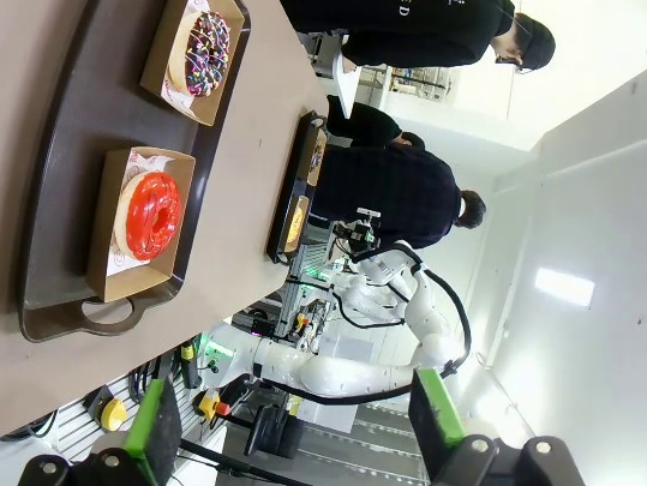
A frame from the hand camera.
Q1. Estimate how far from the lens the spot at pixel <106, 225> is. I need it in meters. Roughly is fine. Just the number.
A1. 0.4

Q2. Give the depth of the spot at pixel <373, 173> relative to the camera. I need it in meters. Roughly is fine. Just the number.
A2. 1.5

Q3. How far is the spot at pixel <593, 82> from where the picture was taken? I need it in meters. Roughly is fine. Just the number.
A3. 3.1

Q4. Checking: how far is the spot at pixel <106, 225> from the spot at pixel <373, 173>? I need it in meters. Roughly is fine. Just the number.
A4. 1.3

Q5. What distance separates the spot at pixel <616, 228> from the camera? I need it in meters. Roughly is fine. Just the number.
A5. 2.5

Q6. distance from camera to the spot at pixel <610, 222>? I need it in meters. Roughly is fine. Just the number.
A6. 2.6

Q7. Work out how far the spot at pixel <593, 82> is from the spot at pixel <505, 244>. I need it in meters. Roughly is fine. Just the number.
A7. 2.3

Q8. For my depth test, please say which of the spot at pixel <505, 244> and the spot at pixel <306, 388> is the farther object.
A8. spot at pixel <505, 244>

